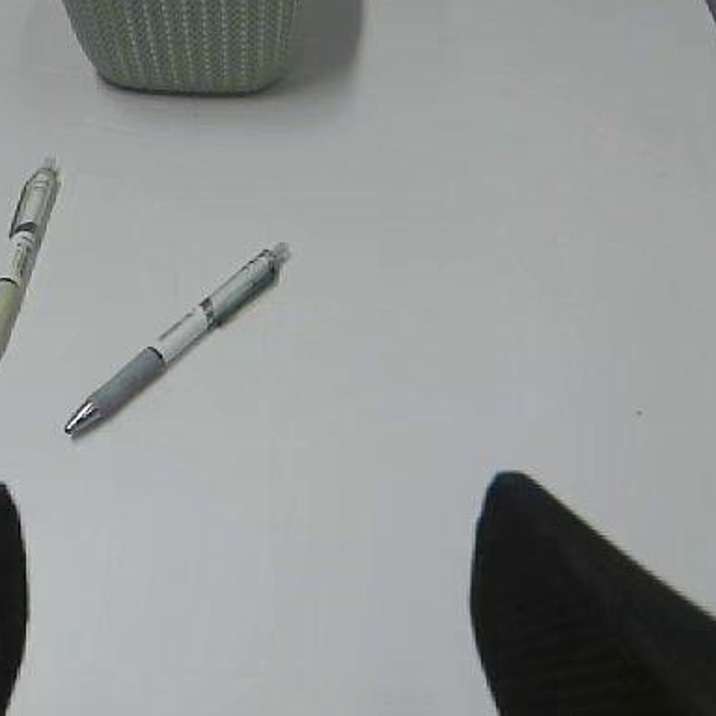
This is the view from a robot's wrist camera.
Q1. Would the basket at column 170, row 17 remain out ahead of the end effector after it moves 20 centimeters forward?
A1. Yep

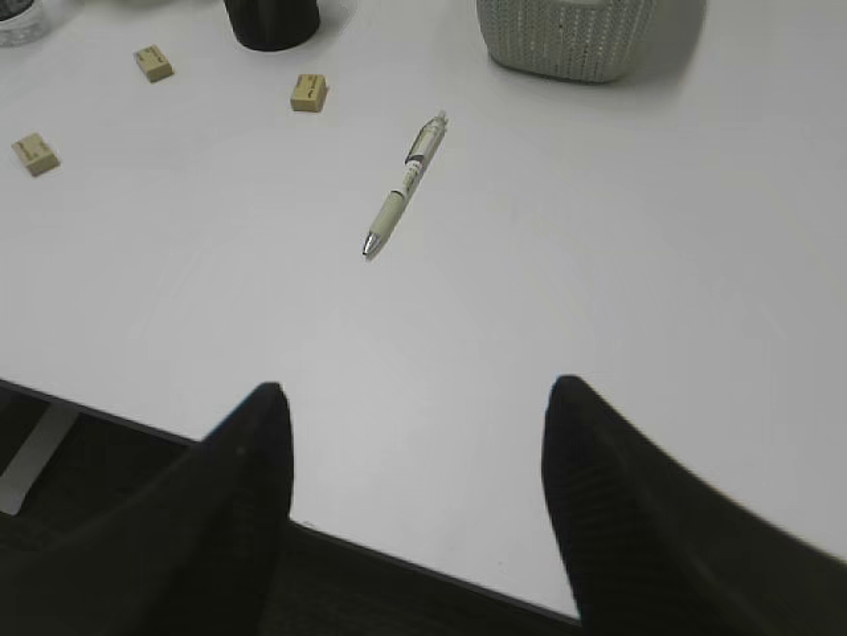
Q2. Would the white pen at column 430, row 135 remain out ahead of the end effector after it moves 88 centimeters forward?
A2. Nope

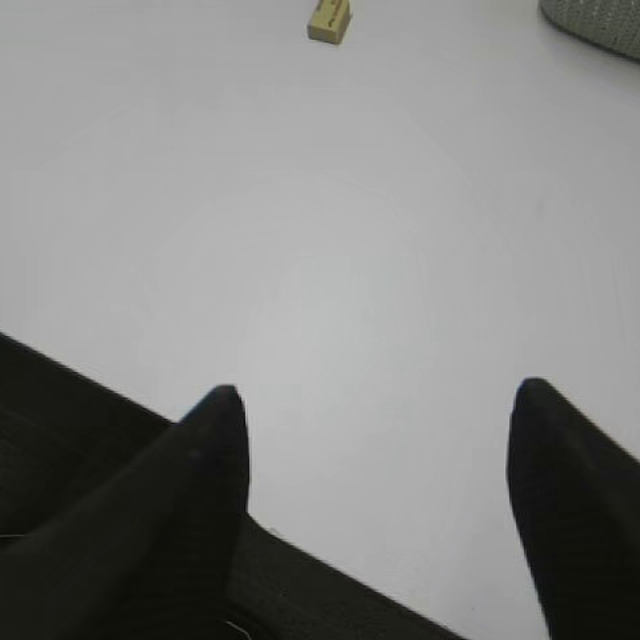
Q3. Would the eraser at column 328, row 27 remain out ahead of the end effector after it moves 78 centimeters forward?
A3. Nope

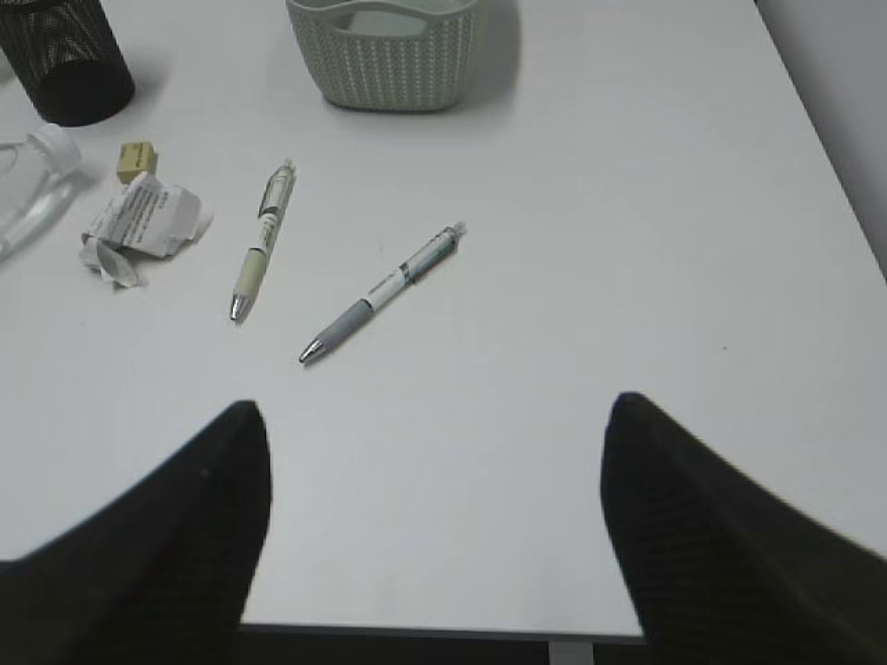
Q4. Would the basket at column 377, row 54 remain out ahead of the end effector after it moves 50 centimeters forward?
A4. Nope

